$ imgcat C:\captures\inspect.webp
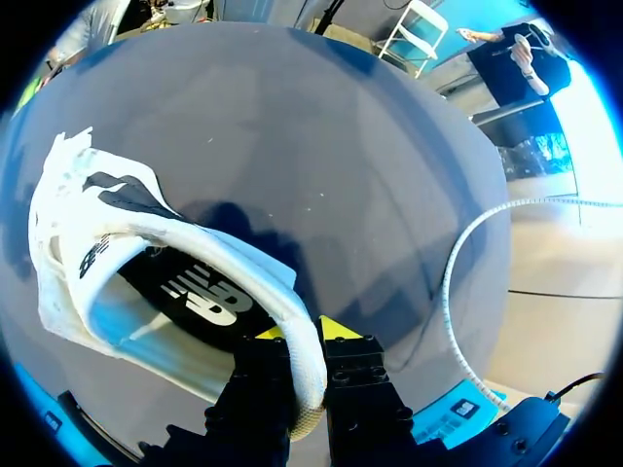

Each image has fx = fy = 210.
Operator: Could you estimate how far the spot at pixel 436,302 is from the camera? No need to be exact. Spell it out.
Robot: twenty-five centimetres
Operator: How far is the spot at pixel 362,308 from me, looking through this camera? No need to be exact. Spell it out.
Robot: twenty centimetres
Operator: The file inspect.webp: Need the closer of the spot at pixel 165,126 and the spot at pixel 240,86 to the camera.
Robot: the spot at pixel 165,126
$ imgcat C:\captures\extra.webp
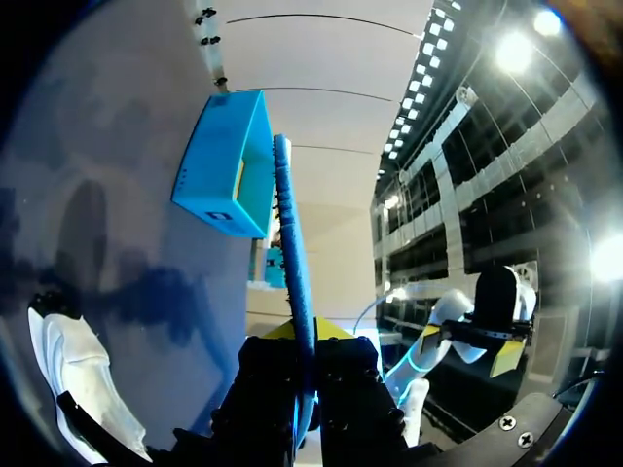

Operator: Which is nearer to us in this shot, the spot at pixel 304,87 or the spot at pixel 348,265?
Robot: the spot at pixel 304,87
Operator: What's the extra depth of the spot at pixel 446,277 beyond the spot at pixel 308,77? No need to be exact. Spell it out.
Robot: two hundred eighty-three centimetres
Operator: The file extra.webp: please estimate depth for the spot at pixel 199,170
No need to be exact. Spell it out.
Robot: thirty-five centimetres
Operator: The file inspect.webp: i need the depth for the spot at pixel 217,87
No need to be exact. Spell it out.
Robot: sixteen centimetres
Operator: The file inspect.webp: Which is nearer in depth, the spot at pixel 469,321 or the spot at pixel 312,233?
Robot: the spot at pixel 312,233
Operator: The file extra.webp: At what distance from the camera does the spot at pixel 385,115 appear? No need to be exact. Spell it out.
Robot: one hundred seventy-nine centimetres
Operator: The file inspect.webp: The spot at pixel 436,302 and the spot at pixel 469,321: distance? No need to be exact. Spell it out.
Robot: sixteen centimetres
